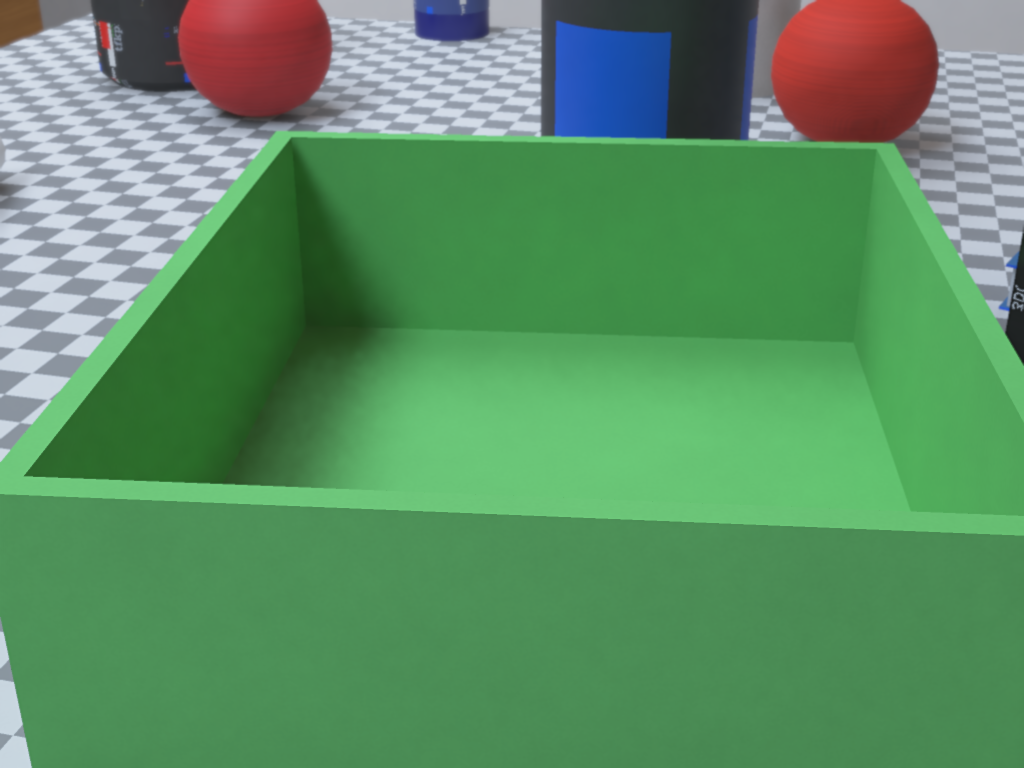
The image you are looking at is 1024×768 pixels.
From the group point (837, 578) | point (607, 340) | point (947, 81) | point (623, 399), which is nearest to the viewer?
point (837, 578)

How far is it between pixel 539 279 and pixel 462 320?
0.027m

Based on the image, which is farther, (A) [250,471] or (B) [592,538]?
(A) [250,471]

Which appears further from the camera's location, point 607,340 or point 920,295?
point 607,340

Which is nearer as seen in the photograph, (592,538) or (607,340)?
(592,538)

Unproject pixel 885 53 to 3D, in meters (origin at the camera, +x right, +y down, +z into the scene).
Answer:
(0.149, -0.132, 0.544)

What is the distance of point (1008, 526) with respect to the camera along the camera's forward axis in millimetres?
204

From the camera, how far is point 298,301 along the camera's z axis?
403 mm

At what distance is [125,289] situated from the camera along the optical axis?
447 mm

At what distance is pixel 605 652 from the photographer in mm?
217

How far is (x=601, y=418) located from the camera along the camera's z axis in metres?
0.359

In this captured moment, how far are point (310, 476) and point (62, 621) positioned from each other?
114 mm

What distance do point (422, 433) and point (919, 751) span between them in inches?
6.51

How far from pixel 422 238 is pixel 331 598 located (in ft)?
0.645

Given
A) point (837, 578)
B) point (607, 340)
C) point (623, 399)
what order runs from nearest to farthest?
point (837, 578) → point (623, 399) → point (607, 340)

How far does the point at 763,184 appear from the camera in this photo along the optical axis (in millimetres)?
382

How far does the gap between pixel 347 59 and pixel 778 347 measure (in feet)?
1.340

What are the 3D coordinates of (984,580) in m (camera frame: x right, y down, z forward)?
(0.071, 0.030, 0.205)

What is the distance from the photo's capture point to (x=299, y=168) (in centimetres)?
39.1

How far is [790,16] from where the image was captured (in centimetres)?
65.5

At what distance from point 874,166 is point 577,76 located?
0.310ft

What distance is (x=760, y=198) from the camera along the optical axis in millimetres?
384

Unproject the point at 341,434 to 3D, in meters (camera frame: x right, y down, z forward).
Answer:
(-0.044, 0.013, 0.352)
